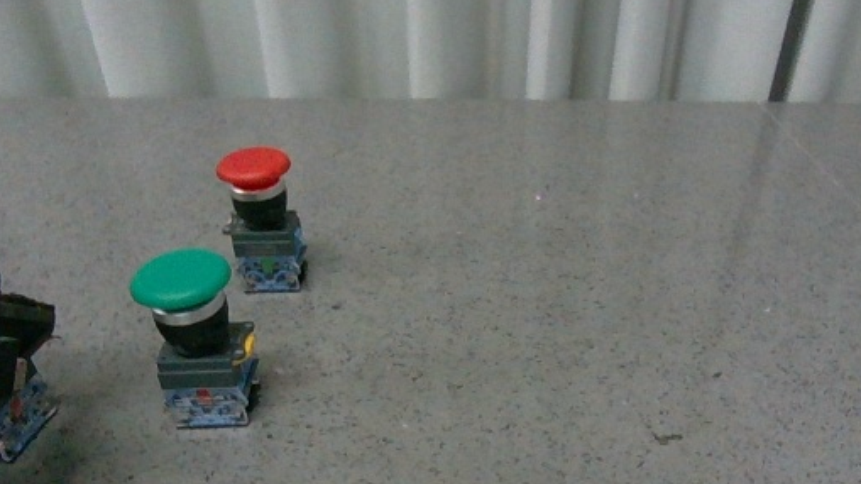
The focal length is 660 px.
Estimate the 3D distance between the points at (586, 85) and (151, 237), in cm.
47.0
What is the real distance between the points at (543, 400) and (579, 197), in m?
0.213
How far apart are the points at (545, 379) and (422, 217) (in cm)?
17.8
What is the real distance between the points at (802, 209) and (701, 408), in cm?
23.8
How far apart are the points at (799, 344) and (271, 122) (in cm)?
47.4
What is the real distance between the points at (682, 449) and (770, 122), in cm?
44.5
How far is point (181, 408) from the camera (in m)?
0.292
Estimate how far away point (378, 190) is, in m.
0.494
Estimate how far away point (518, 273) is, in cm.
40.3
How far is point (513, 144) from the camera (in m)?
0.573
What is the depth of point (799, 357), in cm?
34.2
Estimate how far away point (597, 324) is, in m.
0.364
